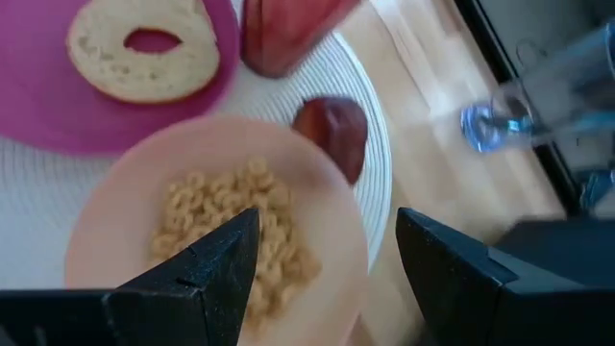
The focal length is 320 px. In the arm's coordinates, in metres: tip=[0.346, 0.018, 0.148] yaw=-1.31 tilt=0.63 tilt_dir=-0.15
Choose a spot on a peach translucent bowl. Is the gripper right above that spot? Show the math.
Peach translucent bowl: at (316, 226)
Going straight down, the gripper lands at: (271, 233)
Offset right in the picture ≈ 0.035 m
Offset up in the picture ≈ 0.005 m
Picture right, in the arm's axes = (cos(yaw), sin(yaw)) = (cos(-1.31), sin(-1.31)) = (0.258, -0.966)
Picture up, in the arm's axes = (-sin(yaw), cos(yaw)) = (0.966, 0.258)
Move = offset right × picture right + offset up × picture up = 0.035 × (0.258, -0.966) + 0.005 × (0.966, 0.258) = (0.014, -0.033) m
Target = tip + move = (0.346, 0.018) + (0.014, -0.033) = (0.360, -0.015) m
Length of the move = √(0.014² + (-0.033)²) = 0.036 m
Lined up (within 0.02 m)? 0.036 ≥ 0.02, so no
